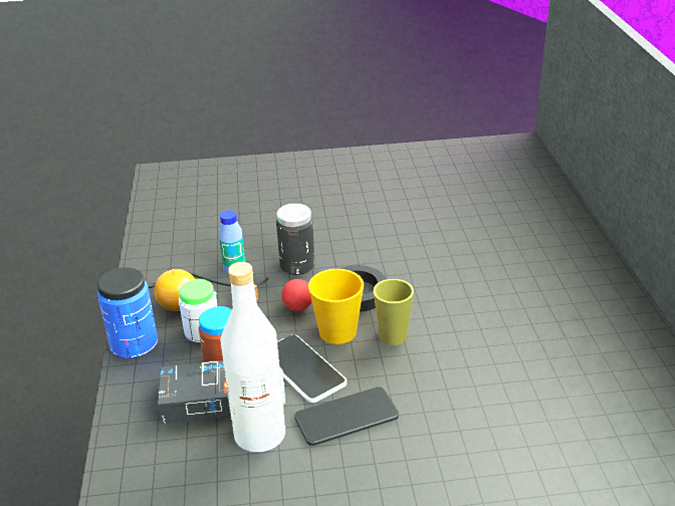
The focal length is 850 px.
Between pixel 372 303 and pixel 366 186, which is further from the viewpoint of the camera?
pixel 366 186

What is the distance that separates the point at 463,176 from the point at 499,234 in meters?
0.244

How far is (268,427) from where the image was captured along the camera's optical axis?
47.79 inches

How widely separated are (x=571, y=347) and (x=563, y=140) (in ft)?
2.102

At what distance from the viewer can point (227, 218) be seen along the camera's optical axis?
1.547m

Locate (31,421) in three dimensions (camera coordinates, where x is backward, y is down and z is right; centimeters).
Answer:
(-233.4, 46.3, -84.1)

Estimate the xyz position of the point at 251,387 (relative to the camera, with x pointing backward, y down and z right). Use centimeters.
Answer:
(-116.2, 18.4, -11.8)

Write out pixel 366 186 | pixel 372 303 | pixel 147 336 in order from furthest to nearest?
pixel 366 186 > pixel 372 303 > pixel 147 336

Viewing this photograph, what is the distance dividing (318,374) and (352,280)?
175 millimetres

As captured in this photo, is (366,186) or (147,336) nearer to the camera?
(147,336)

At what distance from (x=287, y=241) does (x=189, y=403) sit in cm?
39.5

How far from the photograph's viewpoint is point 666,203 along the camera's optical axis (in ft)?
4.663

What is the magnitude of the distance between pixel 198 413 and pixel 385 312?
0.336m

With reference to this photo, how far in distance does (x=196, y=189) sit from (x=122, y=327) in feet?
1.873

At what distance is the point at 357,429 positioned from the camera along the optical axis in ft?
4.124

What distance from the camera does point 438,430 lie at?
49.58 inches

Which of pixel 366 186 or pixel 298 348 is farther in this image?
pixel 366 186

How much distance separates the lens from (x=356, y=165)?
194.6 cm

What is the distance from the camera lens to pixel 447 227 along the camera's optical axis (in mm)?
1717

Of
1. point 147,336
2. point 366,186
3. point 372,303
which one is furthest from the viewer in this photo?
point 366,186

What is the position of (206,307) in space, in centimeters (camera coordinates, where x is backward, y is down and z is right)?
(-140.1, 9.0, -21.7)

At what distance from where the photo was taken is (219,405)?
4.199 ft

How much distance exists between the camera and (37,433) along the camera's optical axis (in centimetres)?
229.6
